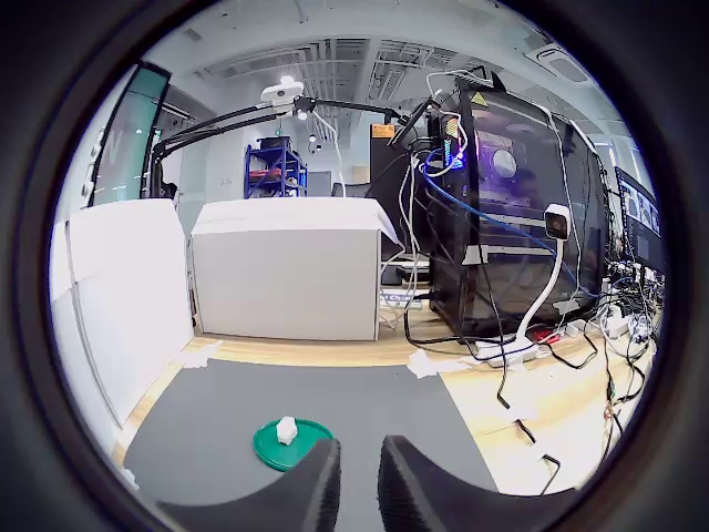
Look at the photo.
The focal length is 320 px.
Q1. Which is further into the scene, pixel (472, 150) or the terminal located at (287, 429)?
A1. pixel (472, 150)

